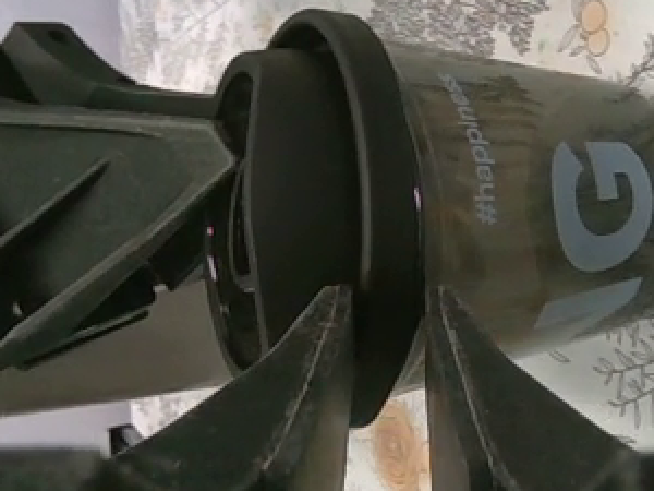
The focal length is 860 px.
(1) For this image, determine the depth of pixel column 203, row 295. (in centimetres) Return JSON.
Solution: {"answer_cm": 41.1}
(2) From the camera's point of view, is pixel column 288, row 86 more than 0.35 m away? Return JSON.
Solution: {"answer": false}
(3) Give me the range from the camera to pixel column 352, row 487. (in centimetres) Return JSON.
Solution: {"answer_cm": 38.9}
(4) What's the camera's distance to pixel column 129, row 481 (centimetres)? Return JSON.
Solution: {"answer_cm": 3.9}
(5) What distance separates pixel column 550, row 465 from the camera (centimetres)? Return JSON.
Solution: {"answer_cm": 7.5}
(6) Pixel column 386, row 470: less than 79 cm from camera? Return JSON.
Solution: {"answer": true}
